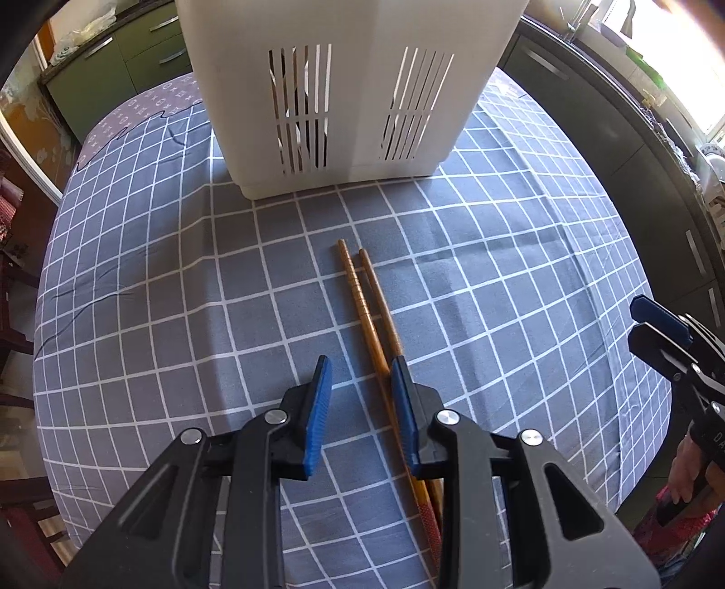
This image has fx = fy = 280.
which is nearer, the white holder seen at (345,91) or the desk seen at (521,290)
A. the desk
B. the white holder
B
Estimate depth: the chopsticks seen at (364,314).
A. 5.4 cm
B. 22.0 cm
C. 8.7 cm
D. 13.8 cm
D
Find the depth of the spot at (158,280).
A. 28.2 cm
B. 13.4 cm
B
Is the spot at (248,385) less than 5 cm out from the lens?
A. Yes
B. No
B
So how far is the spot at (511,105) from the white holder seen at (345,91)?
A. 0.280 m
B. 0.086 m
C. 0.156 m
A
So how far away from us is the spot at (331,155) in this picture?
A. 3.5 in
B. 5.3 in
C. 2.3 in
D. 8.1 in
B
